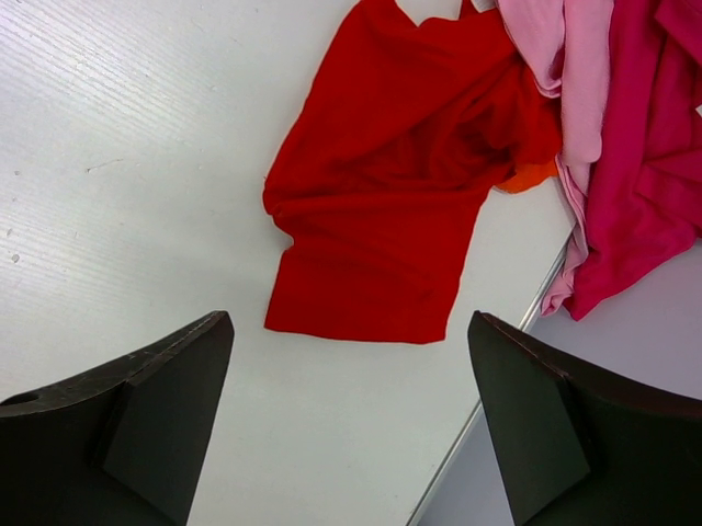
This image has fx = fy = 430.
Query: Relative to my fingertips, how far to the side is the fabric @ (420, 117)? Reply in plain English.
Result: Best guess: 0.048 meters to the right.
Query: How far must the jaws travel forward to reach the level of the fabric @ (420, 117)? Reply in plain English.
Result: The fabric @ (420, 117): 0.181 meters.
